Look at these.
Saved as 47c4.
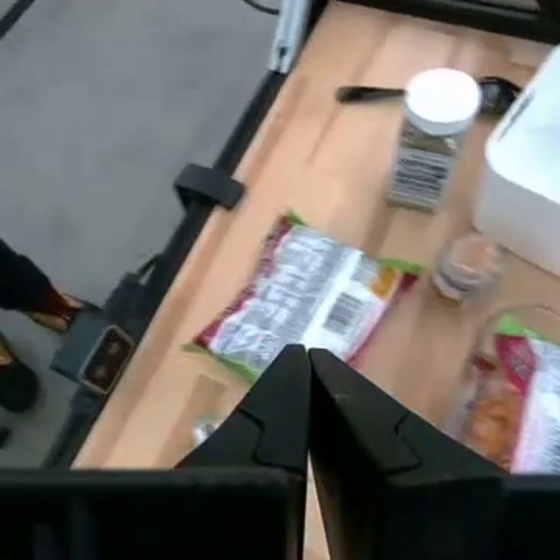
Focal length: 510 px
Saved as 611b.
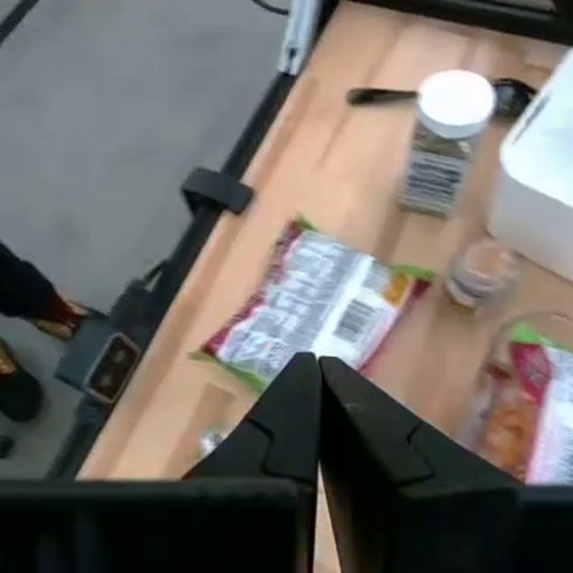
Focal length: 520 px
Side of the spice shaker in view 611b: right.
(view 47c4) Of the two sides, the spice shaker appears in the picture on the right.
